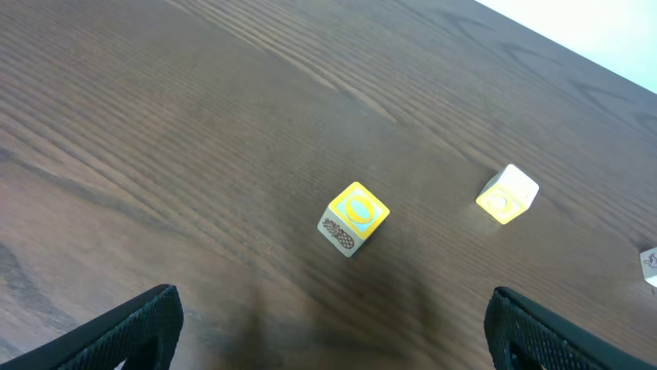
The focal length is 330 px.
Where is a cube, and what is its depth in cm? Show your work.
Location: (356, 212)
Edge pixels: (330, 241), (372, 195)
Size in the image = √((372 - 330)² + (241 - 195)²) = 62 px
Real size ≈ 3.9 cm
Distance = focal length × real size / size in the image = 330 × 3.9 / 62 = 20.8 cm
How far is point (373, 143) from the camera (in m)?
0.276
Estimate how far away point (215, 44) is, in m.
0.288
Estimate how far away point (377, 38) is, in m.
0.366
